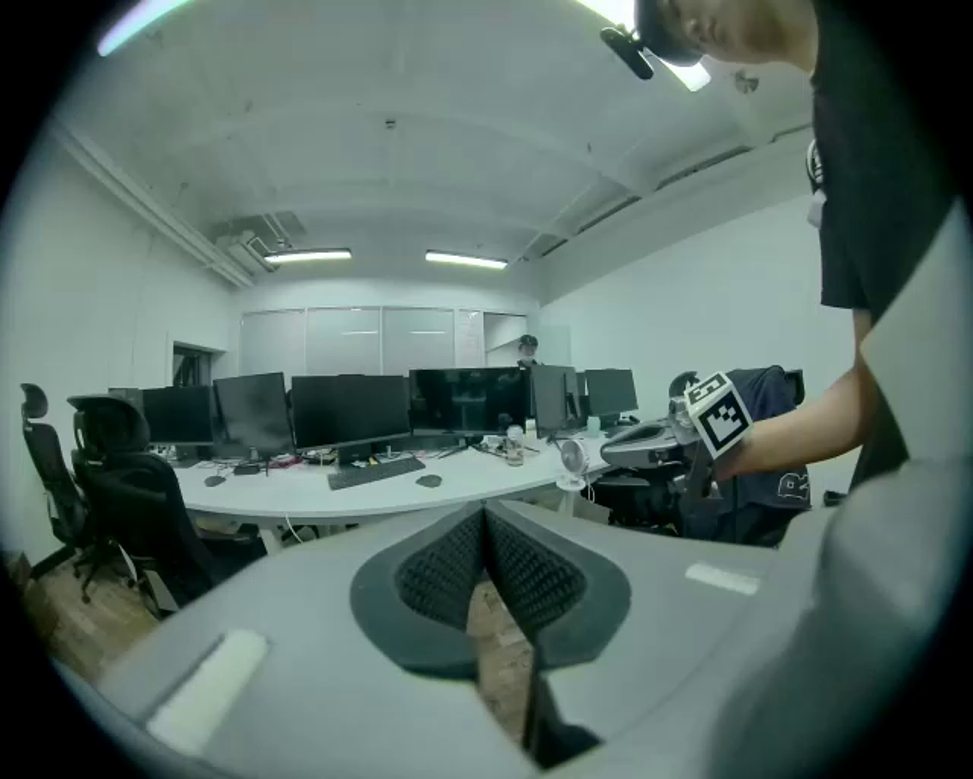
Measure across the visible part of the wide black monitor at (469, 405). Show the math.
Actual size ≈ 35.1 cm
Opposite edges: (468, 368), (470, 434)
Size in pixels = sqrt((470 - 468)^2 + (434 - 368)^2) = 66 px
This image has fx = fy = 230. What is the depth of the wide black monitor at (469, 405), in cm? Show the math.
Distance from the camera = focal length * actual size / size in pixels = 230 * 35.1 / 66 = 122.3 cm
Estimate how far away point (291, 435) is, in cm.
81.4
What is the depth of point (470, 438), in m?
1.311
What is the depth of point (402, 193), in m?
2.383
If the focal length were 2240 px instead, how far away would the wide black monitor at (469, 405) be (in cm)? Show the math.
Distance from the camera = focal length * actual size / size in pixels = 2240 * 35.1 / 66 = 1191.3 cm
